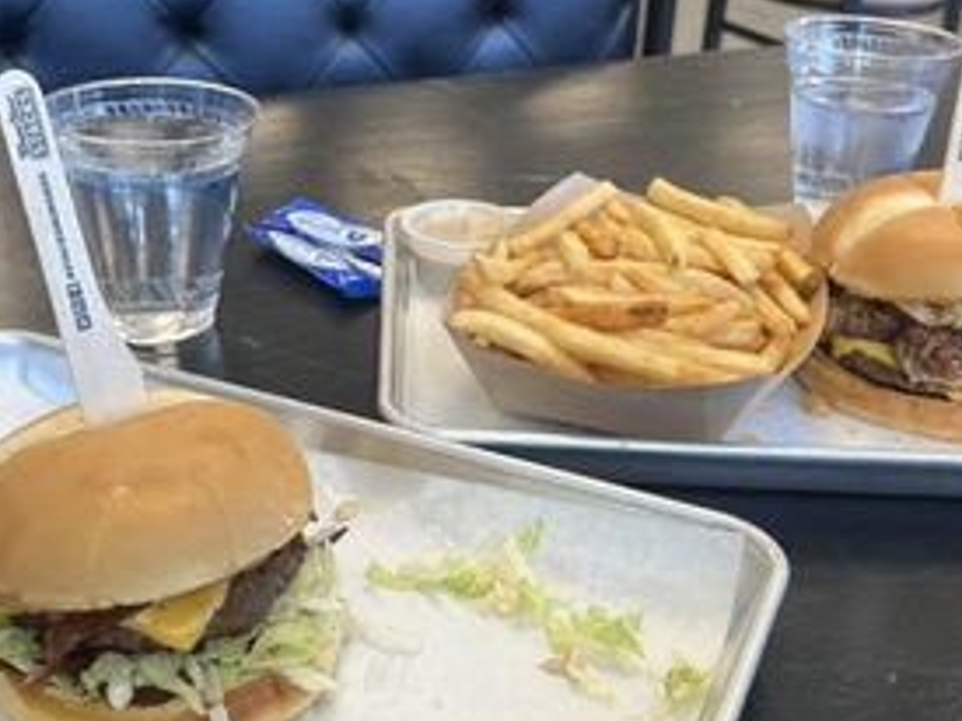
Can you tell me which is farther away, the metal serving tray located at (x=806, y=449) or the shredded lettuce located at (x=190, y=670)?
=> metal serving tray
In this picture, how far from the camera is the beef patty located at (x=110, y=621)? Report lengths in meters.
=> 0.555
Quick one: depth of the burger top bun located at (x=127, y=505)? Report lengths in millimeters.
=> 546
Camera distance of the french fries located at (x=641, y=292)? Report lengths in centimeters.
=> 69.2
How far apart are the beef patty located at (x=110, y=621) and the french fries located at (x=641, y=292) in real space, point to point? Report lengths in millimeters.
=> 242
